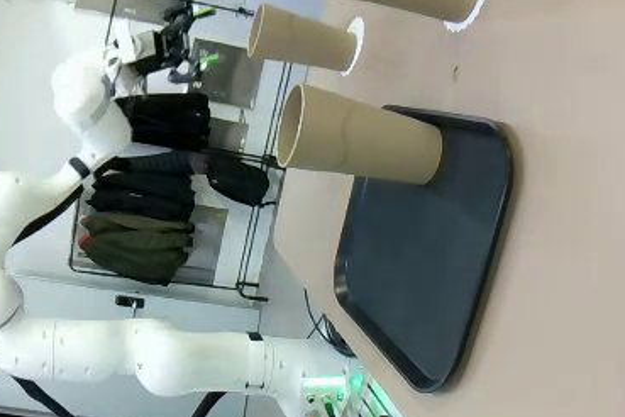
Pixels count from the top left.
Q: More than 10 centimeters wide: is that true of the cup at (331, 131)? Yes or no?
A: no
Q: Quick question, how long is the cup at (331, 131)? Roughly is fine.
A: approx. 17 centimeters
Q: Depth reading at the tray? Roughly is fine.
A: approx. 65 centimeters
